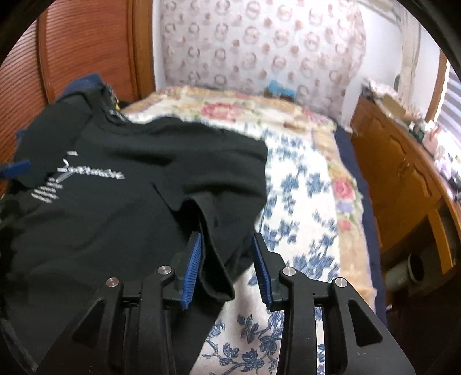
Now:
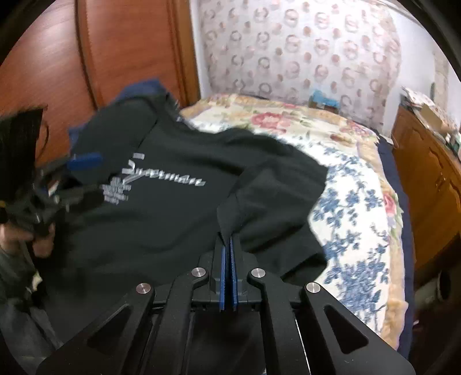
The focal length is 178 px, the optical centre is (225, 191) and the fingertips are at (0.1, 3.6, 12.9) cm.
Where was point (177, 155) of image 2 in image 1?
[105, 149]
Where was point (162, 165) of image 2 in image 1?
[90, 161]
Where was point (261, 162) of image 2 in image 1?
[190, 150]
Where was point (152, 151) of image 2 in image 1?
[84, 147]
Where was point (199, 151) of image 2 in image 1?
[128, 144]
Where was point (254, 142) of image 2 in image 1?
[182, 130]
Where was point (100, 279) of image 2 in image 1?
[38, 279]
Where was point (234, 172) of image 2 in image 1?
[160, 163]
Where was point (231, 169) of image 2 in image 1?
[157, 160]
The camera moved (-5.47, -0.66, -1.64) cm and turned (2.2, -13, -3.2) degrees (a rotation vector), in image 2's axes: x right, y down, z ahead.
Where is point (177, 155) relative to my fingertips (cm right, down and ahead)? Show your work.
In image 1: (105, 149)
Lens distortion: too large to triangulate
Depth by eye ≈ 30.1 cm
Right of the camera ≈ -8.5 cm
Down from the camera ≈ -6.3 cm
Offset = (right, down, depth) - fingertips = (-8.5, -6.3, 30.1) - (0.1, 3.6, 12.9) = (-8.6, -9.9, 17.2) cm
Between the fingers? no
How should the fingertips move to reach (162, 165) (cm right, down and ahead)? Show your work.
In image 1: (90, 161)
Lens distortion: too large to triangulate
Depth by eye ≈ 29.7 cm
Right of the camera ≈ -11.1 cm
Down from the camera ≈ -4.6 cm
Offset = (right, down, depth) - fingertips = (-11.1, -4.6, 29.7) - (0.1, 3.6, 12.9) = (-11.2, -8.2, 16.8) cm
Between the fingers? no
